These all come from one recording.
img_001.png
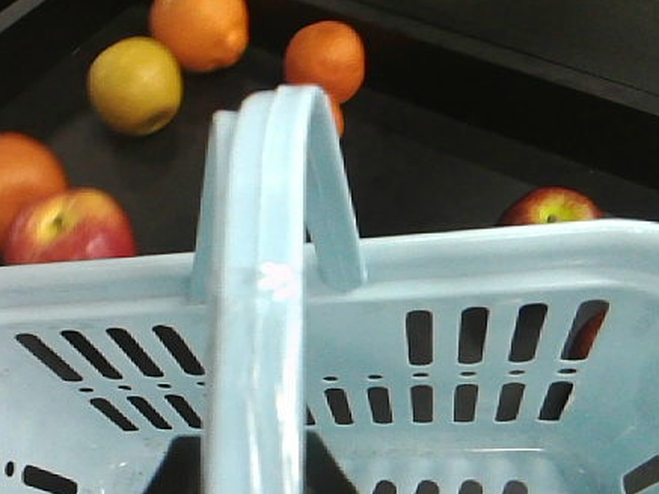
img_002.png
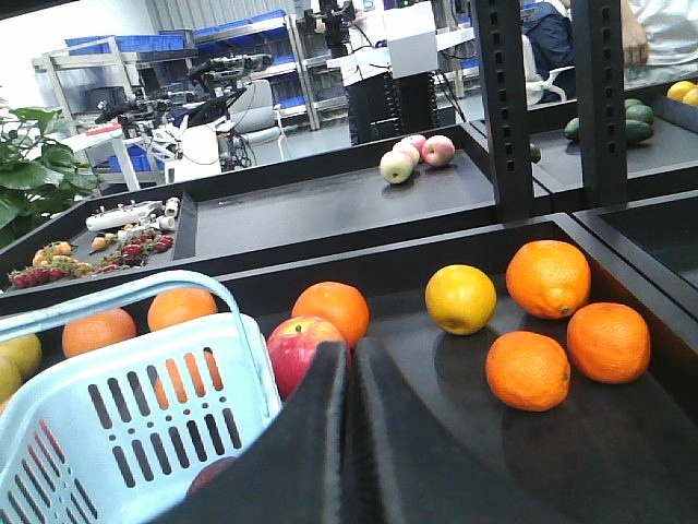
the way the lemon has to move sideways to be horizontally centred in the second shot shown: left.
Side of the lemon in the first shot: left.
